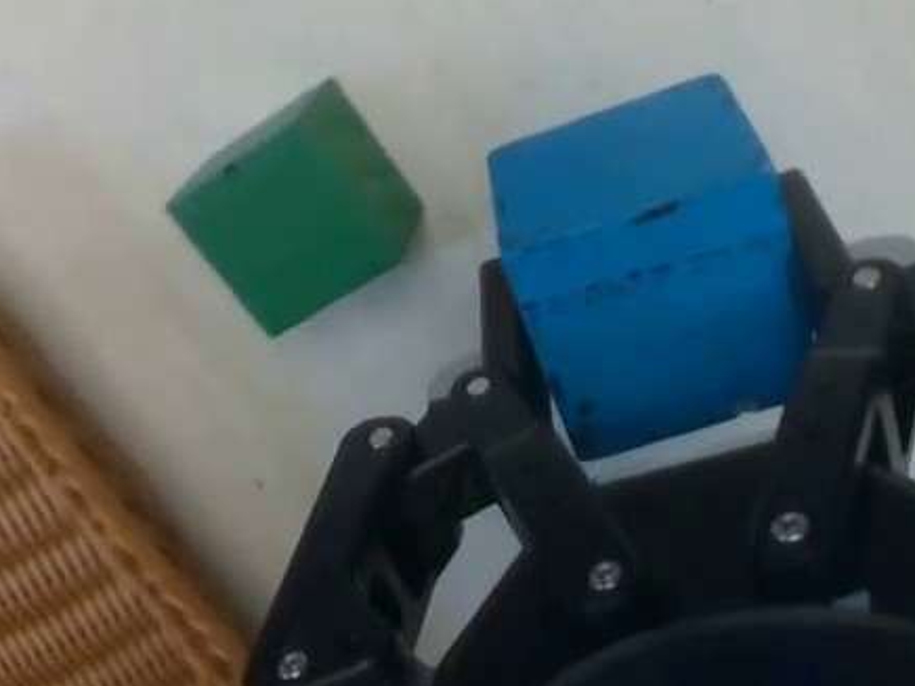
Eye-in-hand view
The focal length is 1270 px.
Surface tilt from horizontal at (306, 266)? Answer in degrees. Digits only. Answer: 1
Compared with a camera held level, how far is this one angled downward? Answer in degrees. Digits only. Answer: 64
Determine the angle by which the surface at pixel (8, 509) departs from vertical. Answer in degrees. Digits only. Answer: 85
